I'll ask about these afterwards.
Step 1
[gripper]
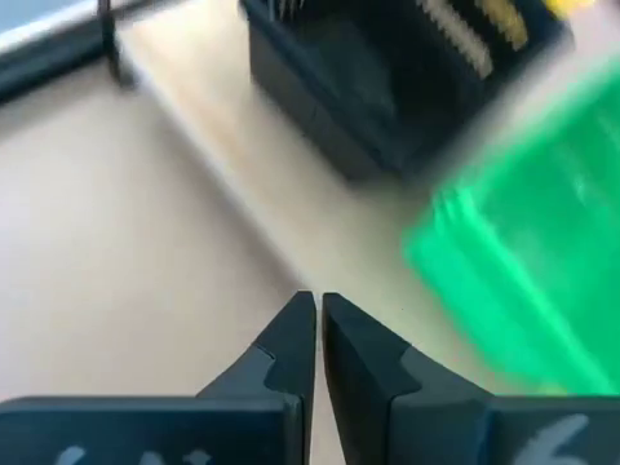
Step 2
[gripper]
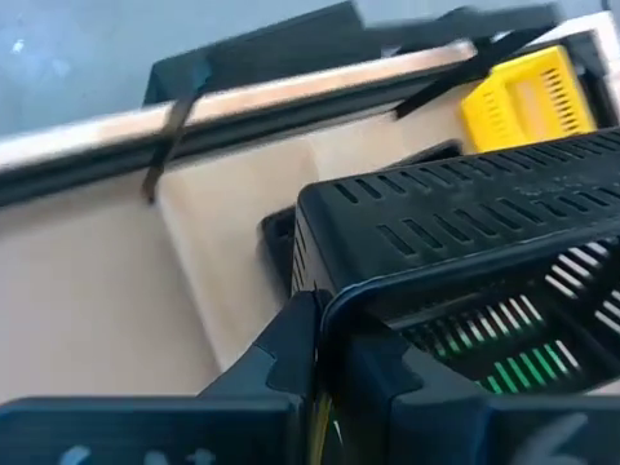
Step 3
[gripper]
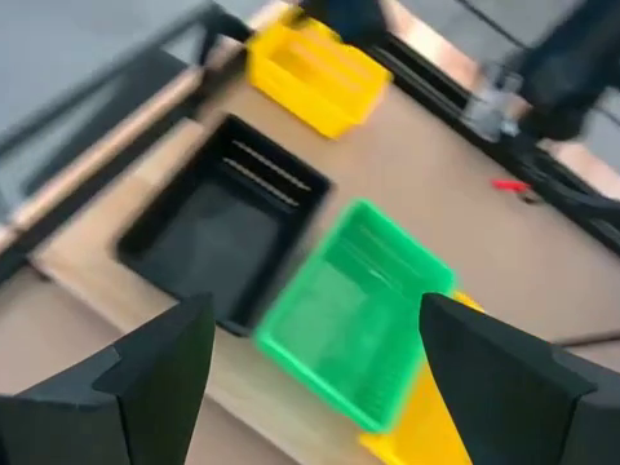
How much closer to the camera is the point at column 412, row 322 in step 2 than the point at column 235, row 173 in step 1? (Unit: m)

0.036

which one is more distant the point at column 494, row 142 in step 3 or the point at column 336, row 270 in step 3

point at column 494, row 142 in step 3

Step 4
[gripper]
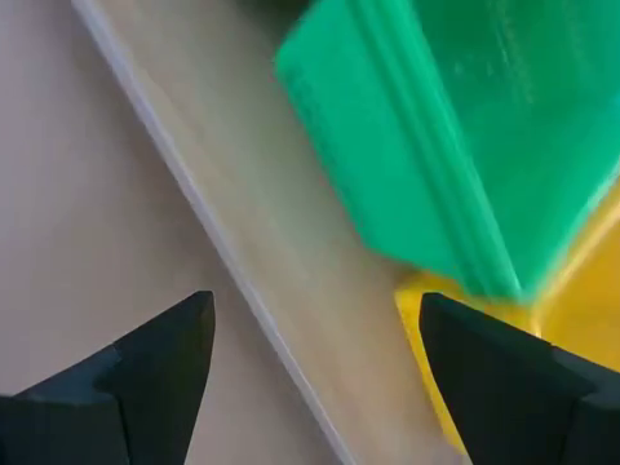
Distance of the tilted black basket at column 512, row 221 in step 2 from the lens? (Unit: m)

0.103

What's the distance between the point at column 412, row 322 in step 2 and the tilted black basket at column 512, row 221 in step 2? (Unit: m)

0.079

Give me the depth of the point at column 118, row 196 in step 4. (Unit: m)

0.170

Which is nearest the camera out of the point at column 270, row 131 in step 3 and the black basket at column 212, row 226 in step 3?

black basket at column 212, row 226 in step 3

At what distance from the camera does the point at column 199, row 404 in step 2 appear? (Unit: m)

0.034

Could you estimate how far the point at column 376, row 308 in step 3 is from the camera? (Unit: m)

0.398

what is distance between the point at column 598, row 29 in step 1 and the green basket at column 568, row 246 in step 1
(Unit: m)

0.309

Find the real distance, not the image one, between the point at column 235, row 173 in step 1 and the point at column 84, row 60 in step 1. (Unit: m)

0.121

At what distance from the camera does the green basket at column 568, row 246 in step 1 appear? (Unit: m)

0.257

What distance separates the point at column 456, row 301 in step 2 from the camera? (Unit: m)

0.181

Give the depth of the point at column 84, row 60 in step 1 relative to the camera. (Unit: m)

0.234

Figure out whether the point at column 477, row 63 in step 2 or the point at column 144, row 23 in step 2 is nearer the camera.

point at column 477, row 63 in step 2

